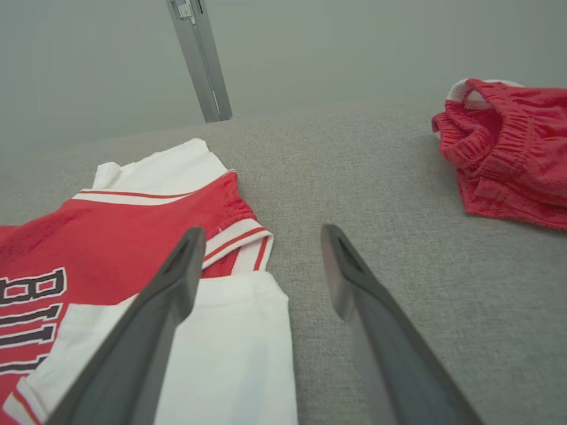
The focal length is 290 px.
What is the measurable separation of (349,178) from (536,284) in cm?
13.5

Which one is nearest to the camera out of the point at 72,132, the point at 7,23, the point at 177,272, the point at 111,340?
the point at 111,340

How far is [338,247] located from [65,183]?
1.184 ft

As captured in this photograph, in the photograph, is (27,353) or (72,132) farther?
(72,132)

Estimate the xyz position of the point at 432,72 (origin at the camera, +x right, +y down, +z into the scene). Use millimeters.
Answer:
(320, -301, 657)

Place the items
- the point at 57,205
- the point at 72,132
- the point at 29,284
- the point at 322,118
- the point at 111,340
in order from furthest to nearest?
the point at 72,132 > the point at 322,118 > the point at 57,205 > the point at 29,284 > the point at 111,340

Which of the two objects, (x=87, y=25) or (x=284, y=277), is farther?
(x=87, y=25)

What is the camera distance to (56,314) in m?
0.18

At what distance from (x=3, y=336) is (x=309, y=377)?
202mm

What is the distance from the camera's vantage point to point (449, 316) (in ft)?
0.53

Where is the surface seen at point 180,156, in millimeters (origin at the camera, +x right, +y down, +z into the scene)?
(-112, -62, 309)

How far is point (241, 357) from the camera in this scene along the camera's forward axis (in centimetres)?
14.6

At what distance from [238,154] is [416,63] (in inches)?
21.29

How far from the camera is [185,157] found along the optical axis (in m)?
0.31

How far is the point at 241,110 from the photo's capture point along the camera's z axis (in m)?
0.73

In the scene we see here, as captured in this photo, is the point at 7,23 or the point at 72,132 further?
the point at 72,132

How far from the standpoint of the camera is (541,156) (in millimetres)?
179

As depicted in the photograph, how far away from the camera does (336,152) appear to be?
28.6cm

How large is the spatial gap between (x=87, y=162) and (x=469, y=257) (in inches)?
16.53

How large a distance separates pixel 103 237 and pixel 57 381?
0.353 feet

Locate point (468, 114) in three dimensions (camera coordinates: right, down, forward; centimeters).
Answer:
(14.3, -7.6, 24.0)

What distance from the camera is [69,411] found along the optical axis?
0.155ft

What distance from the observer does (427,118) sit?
32.0 centimetres
